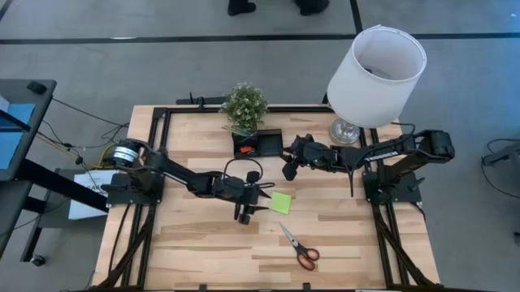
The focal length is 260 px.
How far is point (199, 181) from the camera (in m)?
0.80
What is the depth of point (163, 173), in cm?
72.0
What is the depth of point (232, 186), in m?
0.78
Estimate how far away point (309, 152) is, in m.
0.79
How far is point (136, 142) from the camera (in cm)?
70.1
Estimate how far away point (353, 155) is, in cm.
78.5
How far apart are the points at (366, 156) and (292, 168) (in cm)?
23.8
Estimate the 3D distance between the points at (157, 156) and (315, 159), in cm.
45.1
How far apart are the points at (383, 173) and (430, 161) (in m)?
0.22
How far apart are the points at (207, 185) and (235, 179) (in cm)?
10.0
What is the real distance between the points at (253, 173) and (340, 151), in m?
0.30
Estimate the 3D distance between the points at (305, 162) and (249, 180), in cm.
20.1
